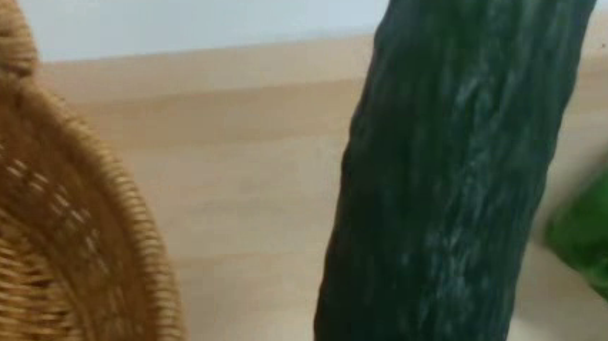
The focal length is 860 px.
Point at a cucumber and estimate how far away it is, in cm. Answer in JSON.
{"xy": [480, 36], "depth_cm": 12.6}
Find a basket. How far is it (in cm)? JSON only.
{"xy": [13, 338], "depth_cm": 33.6}
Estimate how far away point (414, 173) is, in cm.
13.1
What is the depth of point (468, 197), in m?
0.130
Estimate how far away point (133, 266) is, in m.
0.281
